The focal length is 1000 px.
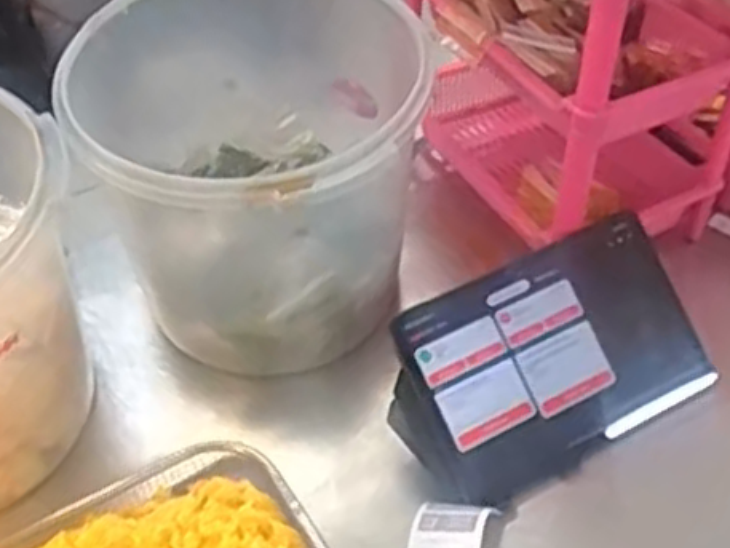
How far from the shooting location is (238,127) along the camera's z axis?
97.3 centimetres

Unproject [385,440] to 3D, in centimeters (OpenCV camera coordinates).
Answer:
(1.7, 14.0, 85.2)

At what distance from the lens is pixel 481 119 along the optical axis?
1088 mm

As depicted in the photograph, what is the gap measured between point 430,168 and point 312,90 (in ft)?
0.54

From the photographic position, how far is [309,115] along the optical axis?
99.3 centimetres

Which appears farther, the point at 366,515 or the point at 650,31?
the point at 650,31

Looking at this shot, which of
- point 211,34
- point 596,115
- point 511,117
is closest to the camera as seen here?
point 596,115

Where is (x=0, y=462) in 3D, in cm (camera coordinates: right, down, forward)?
(-28.4, 14.7, 77.0)

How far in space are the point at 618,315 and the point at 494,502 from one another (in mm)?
189

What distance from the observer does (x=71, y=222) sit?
94.7cm

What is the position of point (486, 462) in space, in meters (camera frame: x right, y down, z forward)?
(0.095, 0.149, 0.801)

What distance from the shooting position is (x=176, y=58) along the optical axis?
35.30 inches

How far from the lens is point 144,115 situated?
910 mm

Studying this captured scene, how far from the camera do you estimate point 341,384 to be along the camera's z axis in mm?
914

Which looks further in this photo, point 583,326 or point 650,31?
point 650,31

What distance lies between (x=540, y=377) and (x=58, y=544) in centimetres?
39.6

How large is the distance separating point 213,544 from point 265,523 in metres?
0.04

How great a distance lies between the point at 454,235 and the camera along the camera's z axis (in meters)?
1.07

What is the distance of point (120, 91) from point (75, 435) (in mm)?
304

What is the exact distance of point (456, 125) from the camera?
108.0cm

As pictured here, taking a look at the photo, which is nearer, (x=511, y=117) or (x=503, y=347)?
(x=503, y=347)

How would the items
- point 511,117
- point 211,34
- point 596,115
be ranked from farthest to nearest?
point 511,117
point 211,34
point 596,115

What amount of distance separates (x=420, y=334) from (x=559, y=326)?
119 millimetres
